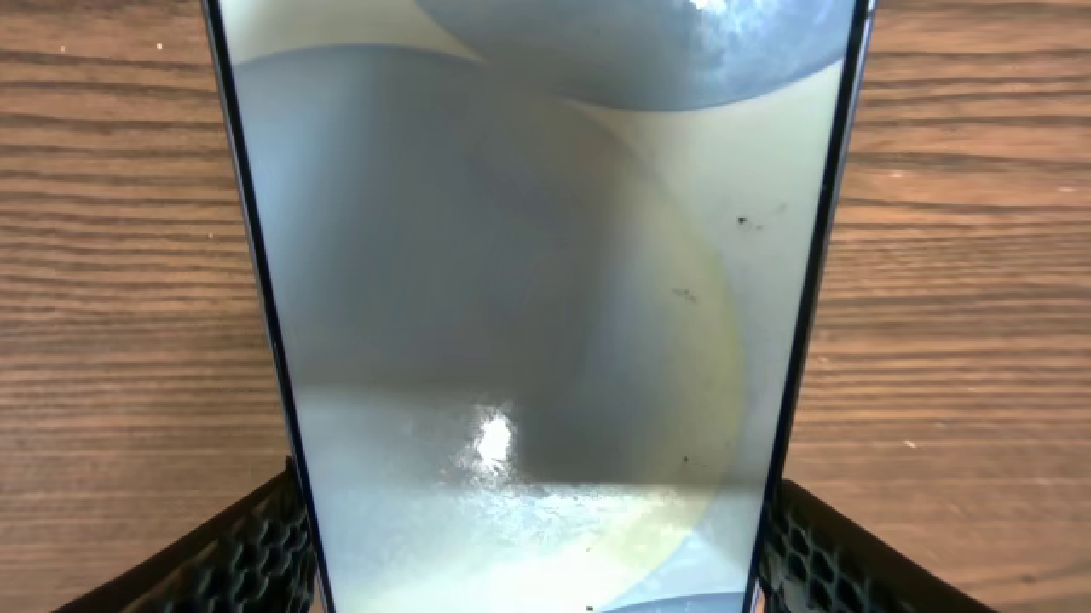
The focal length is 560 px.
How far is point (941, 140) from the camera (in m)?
0.122
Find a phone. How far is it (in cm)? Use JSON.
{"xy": [539, 169], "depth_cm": 6.9}
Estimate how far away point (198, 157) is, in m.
0.119
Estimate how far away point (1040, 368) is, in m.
0.144
